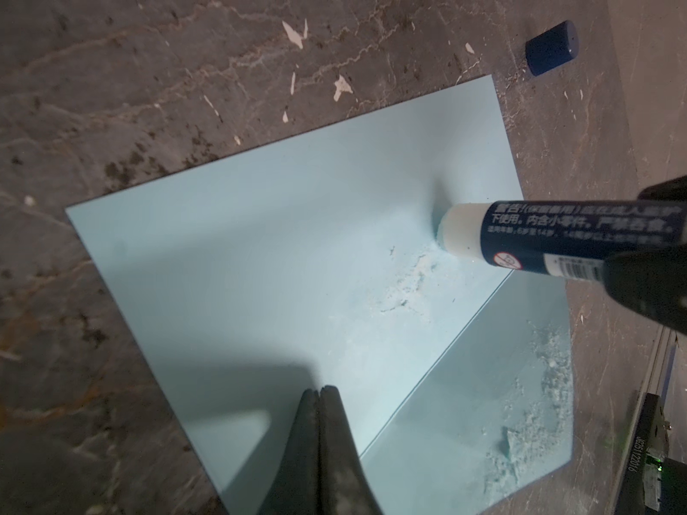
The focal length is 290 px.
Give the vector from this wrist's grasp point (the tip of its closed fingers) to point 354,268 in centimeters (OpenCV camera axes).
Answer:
(1.2, -4.3, 1.6)

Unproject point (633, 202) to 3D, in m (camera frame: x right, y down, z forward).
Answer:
(0.083, -0.015, 0.090)

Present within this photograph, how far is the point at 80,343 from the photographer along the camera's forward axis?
0.063 m

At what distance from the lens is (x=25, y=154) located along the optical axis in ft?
0.188

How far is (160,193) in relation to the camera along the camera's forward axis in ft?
0.239

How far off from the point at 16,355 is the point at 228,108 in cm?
7.7

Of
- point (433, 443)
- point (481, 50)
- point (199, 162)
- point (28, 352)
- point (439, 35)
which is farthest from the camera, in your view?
point (481, 50)

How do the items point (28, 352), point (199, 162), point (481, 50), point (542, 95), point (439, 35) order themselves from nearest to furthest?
point (28, 352), point (199, 162), point (439, 35), point (481, 50), point (542, 95)

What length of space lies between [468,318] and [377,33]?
13.6cm

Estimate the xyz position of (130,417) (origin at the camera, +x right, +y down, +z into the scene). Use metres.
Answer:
(-0.053, 0.037, 0.069)

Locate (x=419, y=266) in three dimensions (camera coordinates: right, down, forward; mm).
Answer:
(34, 4, 135)

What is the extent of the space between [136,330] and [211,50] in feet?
0.257

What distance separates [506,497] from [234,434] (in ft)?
0.507

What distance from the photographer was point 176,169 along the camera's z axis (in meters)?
0.076

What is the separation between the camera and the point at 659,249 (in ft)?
0.267

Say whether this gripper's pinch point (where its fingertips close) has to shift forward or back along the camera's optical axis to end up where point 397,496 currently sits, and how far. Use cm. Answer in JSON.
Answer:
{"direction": "forward", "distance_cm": 2.2}

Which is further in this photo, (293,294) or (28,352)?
(293,294)

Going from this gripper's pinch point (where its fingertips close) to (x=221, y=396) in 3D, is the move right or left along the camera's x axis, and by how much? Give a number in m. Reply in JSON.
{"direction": "left", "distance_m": 0.027}

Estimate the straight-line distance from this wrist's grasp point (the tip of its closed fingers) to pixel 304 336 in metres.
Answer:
0.022

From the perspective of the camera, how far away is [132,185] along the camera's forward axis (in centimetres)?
6.9

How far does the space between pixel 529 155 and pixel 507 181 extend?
0.152 feet

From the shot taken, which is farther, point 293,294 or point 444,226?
point 444,226

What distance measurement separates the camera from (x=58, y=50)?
6.1 cm

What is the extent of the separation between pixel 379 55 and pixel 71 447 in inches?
6.31

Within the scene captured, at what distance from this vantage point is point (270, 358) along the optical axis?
0.091 meters

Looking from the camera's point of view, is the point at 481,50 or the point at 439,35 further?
the point at 481,50

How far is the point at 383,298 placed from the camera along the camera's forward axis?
0.396ft
